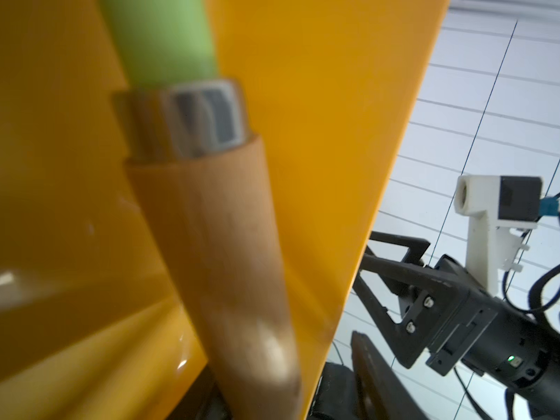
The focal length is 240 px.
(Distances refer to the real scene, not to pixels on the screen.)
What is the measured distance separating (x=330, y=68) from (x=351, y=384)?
43.4cm

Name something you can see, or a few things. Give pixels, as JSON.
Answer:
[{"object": "rake", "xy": [227, 254]}]

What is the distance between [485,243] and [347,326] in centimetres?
58.1

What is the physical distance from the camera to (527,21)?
0.490 meters

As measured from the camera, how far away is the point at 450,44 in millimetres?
533

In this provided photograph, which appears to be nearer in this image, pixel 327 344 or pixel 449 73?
pixel 327 344

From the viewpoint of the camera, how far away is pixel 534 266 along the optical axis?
0.508 metres

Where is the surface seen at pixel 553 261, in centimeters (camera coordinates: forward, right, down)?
(49.7, 60.3, 10.6)

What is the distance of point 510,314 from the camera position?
171mm

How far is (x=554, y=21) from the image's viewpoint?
1.553 feet

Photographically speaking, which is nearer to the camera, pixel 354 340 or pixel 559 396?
pixel 354 340

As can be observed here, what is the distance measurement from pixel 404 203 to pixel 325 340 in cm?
57.2

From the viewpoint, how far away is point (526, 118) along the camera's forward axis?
49.8 cm

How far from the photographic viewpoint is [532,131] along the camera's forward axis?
49.6 cm

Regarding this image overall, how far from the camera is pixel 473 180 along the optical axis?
6.76 inches

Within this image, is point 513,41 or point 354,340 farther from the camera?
point 513,41

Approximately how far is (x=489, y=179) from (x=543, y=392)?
146 mm

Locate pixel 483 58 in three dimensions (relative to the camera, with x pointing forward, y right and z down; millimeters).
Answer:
(516, 460, -320)
